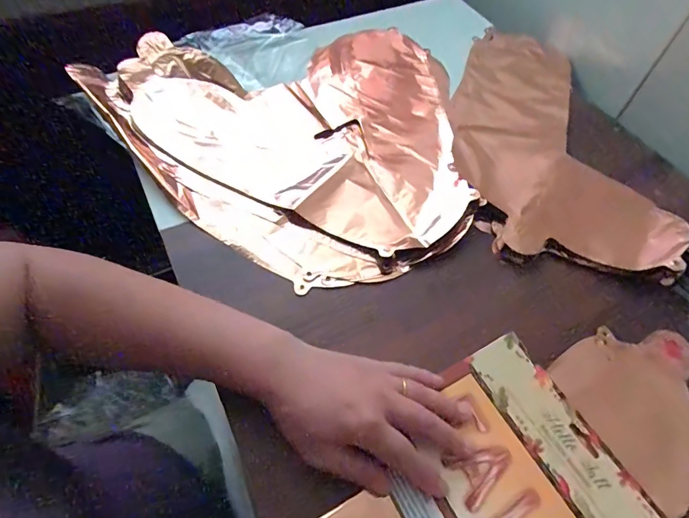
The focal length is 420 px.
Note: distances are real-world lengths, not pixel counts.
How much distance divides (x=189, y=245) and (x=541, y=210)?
35.8 cm

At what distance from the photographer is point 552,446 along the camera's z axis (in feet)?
1.052

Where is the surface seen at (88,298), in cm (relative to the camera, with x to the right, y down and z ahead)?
(-17.8, 2.8, 29.0)

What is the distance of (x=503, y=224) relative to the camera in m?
0.431

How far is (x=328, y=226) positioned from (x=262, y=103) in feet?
0.629

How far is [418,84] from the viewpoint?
544mm

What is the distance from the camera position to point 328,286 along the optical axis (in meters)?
0.391

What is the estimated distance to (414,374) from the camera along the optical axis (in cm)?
32.9

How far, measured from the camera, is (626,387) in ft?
1.138

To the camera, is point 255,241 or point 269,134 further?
point 269,134

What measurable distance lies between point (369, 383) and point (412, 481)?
0.074 metres

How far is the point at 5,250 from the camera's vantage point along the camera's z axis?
11.26 inches

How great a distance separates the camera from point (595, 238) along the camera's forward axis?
417 millimetres

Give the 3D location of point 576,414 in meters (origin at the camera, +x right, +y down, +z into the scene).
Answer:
(0.184, 0.124, 0.332)

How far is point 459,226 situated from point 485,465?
21.3 cm

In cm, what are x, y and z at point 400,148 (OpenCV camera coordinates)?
(6.7, -13.1, 49.5)

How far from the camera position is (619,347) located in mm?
368

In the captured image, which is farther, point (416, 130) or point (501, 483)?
point (416, 130)

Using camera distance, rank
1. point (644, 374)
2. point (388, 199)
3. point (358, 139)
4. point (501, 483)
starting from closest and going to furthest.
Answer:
point (501, 483) → point (644, 374) → point (388, 199) → point (358, 139)

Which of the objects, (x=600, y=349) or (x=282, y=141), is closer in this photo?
(x=600, y=349)

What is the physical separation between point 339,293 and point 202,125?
26.4 centimetres

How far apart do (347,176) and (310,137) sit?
75 millimetres

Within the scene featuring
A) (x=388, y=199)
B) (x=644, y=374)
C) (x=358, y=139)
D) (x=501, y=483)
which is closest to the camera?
(x=501, y=483)
